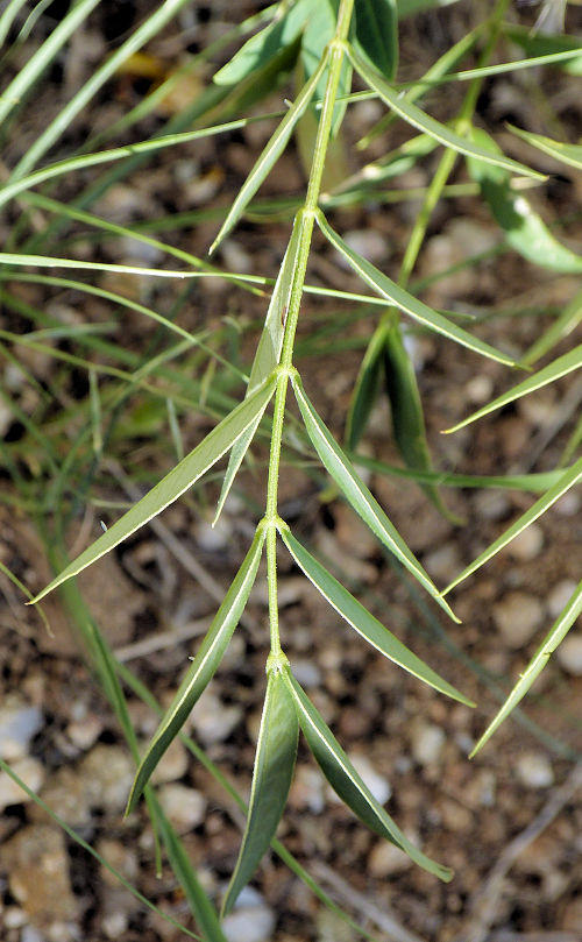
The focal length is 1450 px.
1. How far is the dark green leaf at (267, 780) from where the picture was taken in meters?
Approximately 0.252 m.
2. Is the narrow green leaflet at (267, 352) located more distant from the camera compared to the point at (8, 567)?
Nope.
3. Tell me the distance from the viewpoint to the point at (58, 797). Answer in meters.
Approximately 0.363 m.
